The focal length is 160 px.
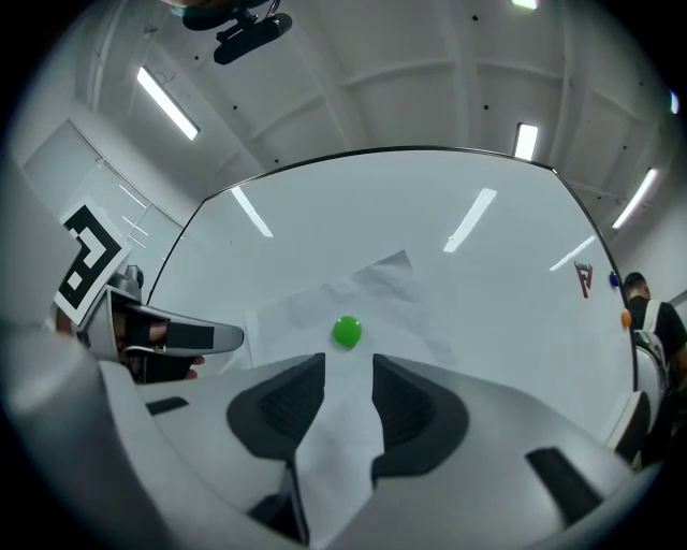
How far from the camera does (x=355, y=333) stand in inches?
6.08

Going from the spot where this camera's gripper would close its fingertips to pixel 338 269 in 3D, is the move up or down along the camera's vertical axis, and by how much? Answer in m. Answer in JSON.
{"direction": "up", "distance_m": 0.059}

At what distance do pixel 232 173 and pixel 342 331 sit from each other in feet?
11.984

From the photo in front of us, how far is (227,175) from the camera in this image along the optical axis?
241.8 cm

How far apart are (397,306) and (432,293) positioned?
1.56 inches

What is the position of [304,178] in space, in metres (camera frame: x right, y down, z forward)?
(-0.097, -0.223, 0.344)

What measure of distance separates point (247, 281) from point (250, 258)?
4.8 cm

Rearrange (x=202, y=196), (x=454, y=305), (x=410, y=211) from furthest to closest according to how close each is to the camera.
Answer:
1. (x=202, y=196)
2. (x=410, y=211)
3. (x=454, y=305)

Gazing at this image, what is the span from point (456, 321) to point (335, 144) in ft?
9.171

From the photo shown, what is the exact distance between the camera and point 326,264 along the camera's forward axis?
0.208m

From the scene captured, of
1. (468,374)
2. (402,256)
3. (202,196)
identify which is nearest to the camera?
(468,374)

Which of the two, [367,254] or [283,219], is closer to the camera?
[367,254]

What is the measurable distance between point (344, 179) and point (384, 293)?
0.251 m

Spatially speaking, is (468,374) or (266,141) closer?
(468,374)

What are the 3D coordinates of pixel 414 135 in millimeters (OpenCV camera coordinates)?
(991, -1968, 1793)

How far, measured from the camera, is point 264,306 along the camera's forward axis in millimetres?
201

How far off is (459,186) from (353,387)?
33.0cm

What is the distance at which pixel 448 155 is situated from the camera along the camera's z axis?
0.904ft

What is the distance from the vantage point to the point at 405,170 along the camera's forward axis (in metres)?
0.273

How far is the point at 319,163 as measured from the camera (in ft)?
1.201

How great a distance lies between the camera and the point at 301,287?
0.201 metres

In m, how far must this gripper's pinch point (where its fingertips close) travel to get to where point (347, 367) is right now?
0.055

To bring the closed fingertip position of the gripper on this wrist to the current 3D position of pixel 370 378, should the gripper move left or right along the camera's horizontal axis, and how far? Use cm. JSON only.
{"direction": "right", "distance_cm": 3.1}

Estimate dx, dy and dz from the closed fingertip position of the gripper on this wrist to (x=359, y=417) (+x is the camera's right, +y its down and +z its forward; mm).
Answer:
(19, 79, 13)

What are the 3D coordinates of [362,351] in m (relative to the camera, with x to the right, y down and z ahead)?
(0.016, 0.076, 0.149)

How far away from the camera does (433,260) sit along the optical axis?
17.5 centimetres

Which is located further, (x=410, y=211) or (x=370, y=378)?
(x=410, y=211)
